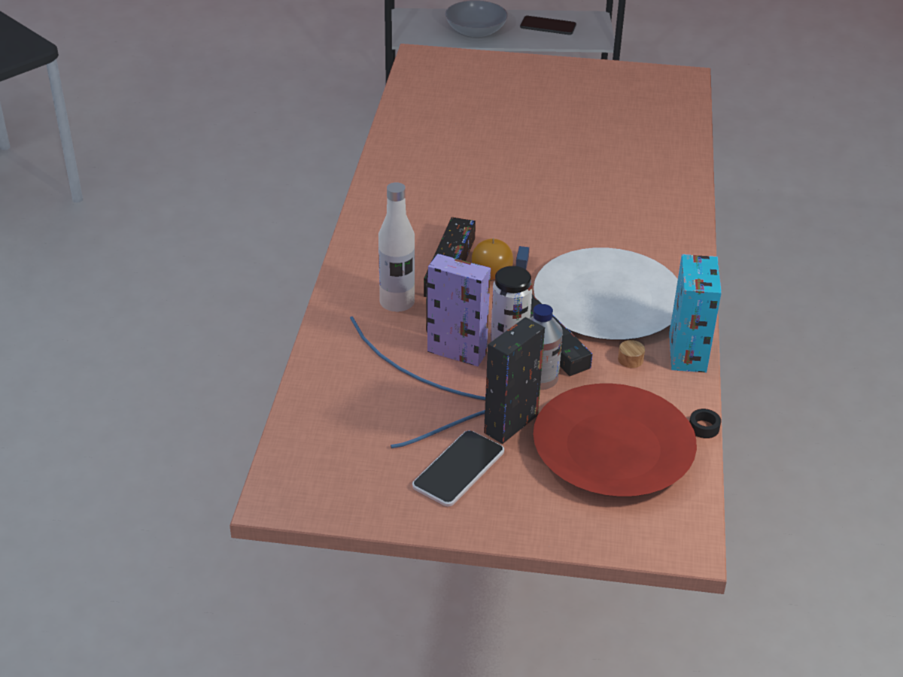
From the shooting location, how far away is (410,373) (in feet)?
7.043

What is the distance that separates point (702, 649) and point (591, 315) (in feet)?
2.434

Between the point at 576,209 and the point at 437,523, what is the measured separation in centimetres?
84.3

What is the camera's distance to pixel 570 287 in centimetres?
233.2

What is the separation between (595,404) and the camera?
2091 mm

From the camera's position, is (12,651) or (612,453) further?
(12,651)

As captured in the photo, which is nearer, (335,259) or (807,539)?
(335,259)

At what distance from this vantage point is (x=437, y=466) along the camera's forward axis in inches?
78.06

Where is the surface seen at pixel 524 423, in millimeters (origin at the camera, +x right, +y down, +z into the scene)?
(113, 131, 2060)

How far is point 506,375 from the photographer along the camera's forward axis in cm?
194.4

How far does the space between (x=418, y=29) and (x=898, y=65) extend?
1.641m

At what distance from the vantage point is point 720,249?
3589 millimetres

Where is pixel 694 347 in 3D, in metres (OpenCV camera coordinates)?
(0.387, 0.014, 2.137)

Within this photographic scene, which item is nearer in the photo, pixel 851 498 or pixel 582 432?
pixel 582 432

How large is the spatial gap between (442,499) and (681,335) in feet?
1.595

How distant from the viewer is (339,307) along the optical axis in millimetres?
2285

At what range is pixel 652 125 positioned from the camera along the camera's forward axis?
9.092ft
